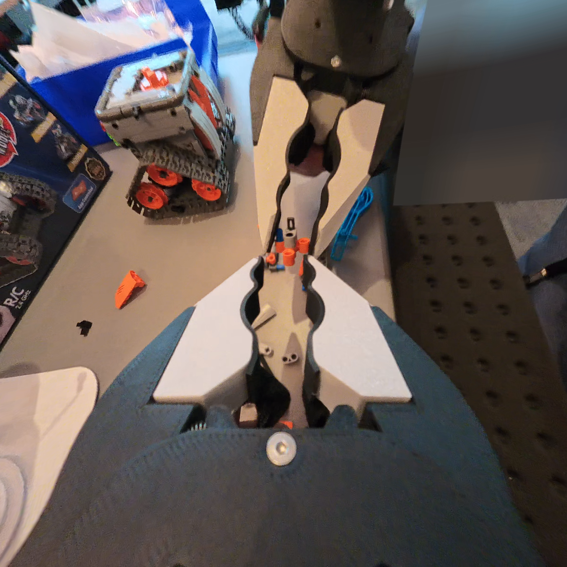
sensor-to-point at (179, 73) distance: 0.250 m
measured depth of the point at (523, 330): 0.176 m
distance from camera to the point at (445, 383): 0.066 m
excess range of the point at (208, 6) relative to the point at (167, 255): 1.724 m
measured distance the point at (179, 73) to the point at (104, 23): 0.202 m
the point at (37, 178) camera distance: 0.293 m
estimated depth of the point at (104, 23): 0.324 m
point-to-point distance the point at (523, 330)–the point at (445, 383): 0.172 m
